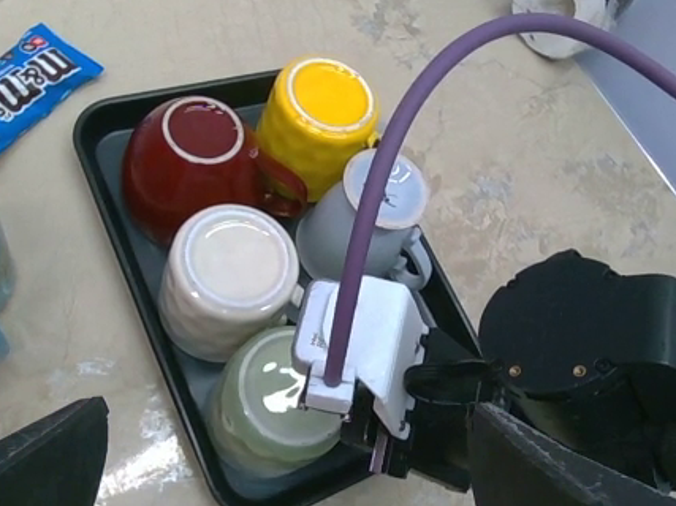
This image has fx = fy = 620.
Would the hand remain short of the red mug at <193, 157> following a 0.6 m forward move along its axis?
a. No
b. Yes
a
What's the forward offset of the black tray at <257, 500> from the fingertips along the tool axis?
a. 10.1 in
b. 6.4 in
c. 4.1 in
c
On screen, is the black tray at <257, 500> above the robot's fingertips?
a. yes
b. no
b
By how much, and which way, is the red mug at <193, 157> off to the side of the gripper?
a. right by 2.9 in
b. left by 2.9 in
b
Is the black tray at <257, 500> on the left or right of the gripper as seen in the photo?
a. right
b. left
b
